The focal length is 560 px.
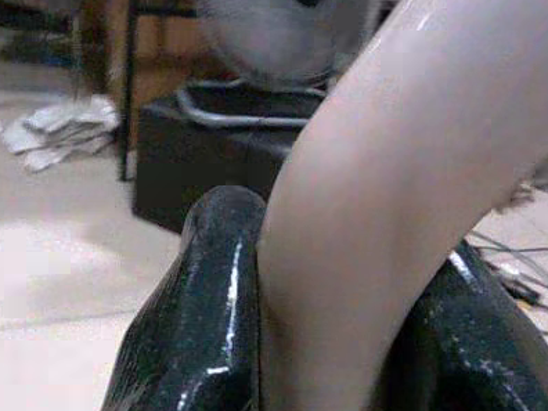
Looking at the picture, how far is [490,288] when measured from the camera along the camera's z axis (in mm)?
67

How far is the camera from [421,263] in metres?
0.062

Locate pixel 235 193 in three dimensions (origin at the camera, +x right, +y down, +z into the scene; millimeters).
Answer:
(-6, -2, 87)

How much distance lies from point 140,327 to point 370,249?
0.087ft

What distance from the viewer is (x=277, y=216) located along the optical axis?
0.067 m

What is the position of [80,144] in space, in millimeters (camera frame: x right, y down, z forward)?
(-503, -160, 1448)

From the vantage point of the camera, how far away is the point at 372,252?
61mm

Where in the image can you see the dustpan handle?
(450, 89)

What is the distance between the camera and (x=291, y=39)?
1064mm

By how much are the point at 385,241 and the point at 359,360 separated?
0.054 ft

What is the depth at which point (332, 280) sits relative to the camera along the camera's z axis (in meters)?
0.063

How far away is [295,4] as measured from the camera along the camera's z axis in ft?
3.394

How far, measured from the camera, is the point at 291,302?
67 mm
